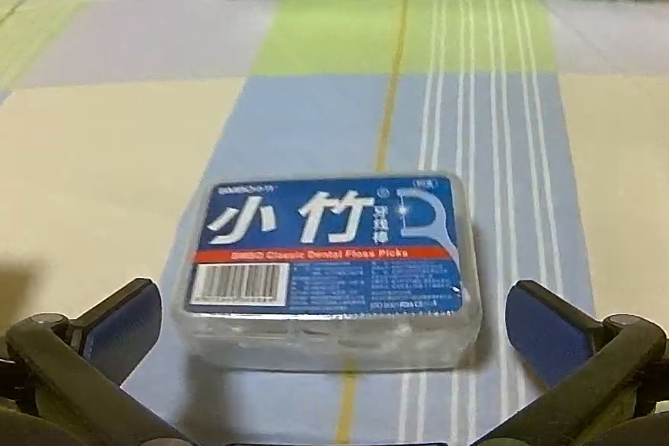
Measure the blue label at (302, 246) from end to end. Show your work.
True span ~ 7.4 cm
Edges: (196, 248), (457, 244)
Apparent span = sqrt((457 - 196)**2 + (248 - 244)**2) = 261 px
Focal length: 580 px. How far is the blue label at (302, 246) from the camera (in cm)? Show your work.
Depth = focal length * true span / apparent span = 580 * 7.4 / 261 = 16.4 cm
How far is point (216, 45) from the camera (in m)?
0.30
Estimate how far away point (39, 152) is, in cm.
25.0
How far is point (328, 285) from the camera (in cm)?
14.8
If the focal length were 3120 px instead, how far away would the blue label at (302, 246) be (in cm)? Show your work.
Depth = focal length * true span / apparent span = 3120 * 7.4 / 261 = 88.5 cm
